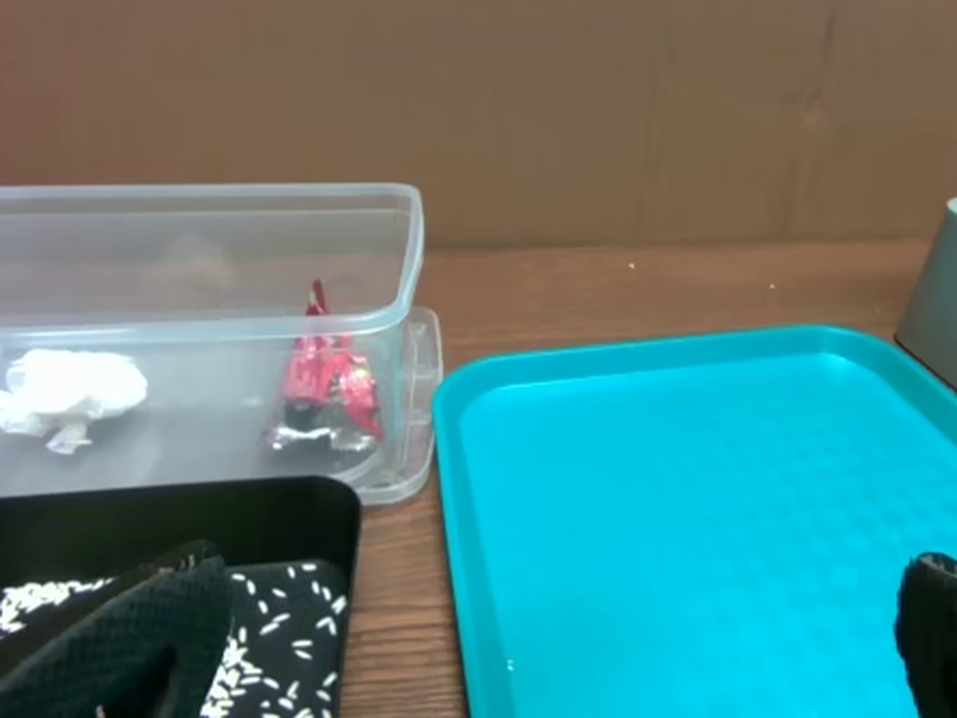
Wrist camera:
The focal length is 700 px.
**Question:** Would the gripper still be short of the teal tray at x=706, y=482 after advancing 50 centimeters in the direction it points? (yes/no)
**Answer:** No

**Question:** Estimate how much forward motion is left before the fingertips come level with the white tissue.
**Answer:** Around 17.3 centimeters

**Question:** Looking at the gripper, is the teal tray off to its left or its right?
**Answer:** Right

**Question:** Compared with the jaws, is the white tissue on the left or the right?
**Answer:** Left

